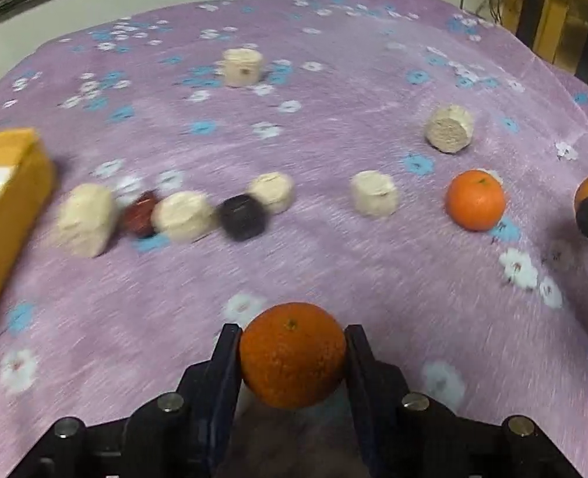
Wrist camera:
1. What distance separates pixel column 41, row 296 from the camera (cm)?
15.3cm.
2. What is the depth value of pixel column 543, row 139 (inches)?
9.5in.
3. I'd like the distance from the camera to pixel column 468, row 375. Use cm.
13.0cm.
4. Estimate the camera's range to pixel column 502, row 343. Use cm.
13.8cm.
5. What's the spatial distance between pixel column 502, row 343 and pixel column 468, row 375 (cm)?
2.5cm.
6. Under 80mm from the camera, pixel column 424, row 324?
No.
